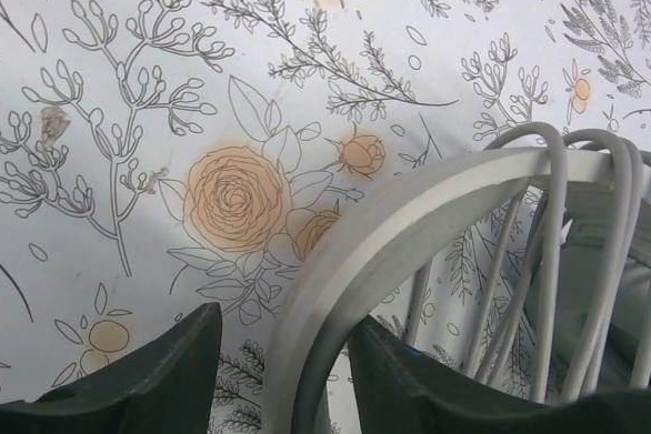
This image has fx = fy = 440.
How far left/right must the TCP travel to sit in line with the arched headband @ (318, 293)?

Right: 1.0 cm

